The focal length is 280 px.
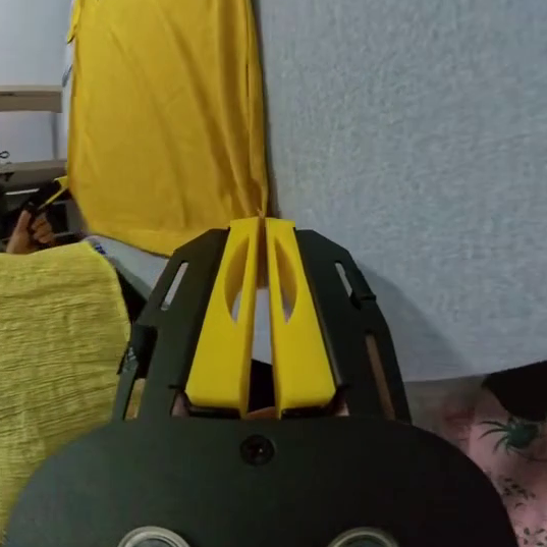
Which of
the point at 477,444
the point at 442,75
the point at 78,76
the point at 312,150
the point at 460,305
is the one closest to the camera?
the point at 442,75

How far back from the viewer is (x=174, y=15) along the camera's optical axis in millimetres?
214

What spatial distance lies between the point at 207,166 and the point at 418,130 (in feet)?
0.58

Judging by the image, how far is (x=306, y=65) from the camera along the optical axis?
0.15 meters

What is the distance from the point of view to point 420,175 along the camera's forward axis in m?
0.13

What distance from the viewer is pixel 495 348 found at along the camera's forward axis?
5.09 inches

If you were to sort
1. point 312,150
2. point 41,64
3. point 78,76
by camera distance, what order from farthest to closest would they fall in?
1. point 41,64
2. point 78,76
3. point 312,150

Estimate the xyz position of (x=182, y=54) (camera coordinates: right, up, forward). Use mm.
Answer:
(-91, 217, 221)

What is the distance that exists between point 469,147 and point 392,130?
4.3 centimetres

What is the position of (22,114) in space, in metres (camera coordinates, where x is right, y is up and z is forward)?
(-2.714, 1.604, 1.977)

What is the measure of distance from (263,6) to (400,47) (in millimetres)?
121

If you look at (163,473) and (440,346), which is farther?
(440,346)

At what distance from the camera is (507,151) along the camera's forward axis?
0.10 metres

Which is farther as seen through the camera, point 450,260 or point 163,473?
point 450,260

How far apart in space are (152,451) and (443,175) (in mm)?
161

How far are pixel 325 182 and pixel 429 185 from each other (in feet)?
0.21

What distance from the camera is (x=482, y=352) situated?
135 mm

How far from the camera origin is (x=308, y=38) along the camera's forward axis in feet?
0.48

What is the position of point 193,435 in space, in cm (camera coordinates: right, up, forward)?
(-1.6, -3.3, 5.1)

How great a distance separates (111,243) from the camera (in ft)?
1.51

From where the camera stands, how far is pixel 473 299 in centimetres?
13.2

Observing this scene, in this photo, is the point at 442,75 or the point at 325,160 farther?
the point at 325,160

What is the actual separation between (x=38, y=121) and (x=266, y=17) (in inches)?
140.91
